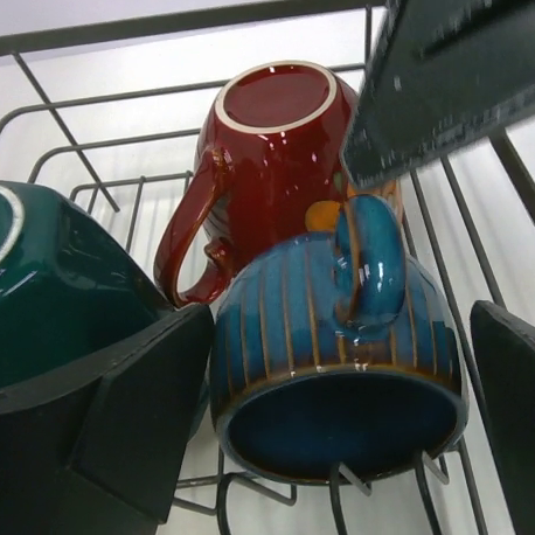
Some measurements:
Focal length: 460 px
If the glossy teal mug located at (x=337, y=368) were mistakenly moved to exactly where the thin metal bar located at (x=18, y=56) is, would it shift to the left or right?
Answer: Left
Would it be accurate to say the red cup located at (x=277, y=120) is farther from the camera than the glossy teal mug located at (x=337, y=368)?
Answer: Yes
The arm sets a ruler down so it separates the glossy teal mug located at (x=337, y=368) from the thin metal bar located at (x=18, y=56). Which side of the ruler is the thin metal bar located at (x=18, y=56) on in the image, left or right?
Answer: Left
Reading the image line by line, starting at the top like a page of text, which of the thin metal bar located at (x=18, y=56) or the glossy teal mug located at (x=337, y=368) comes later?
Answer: The glossy teal mug
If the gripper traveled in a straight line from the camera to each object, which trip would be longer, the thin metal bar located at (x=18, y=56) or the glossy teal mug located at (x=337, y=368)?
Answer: The thin metal bar
